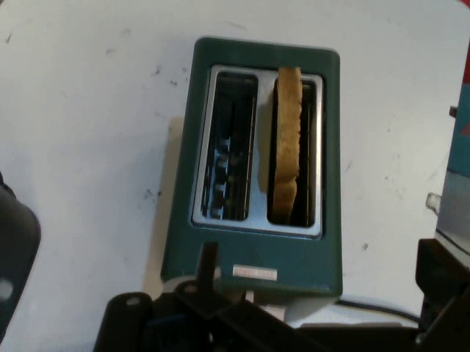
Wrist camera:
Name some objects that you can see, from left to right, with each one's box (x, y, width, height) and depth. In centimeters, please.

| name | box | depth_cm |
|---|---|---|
| green toaster | [161, 37, 181, 265] | 41.5 |
| bread slice | [271, 67, 31, 157] | 30.8 |

